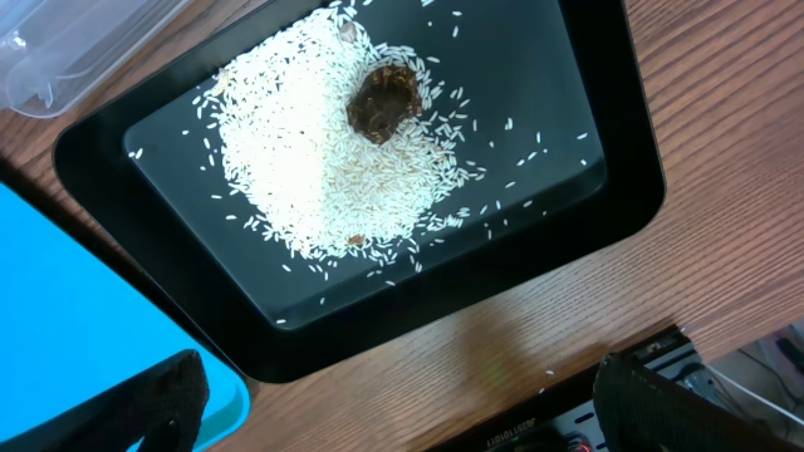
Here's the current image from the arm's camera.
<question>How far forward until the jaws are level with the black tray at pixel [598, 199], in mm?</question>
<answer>Still 167 mm.</answer>
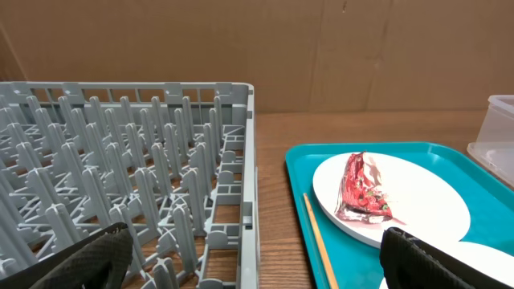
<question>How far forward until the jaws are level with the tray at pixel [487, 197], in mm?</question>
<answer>Still 227 mm.</answer>
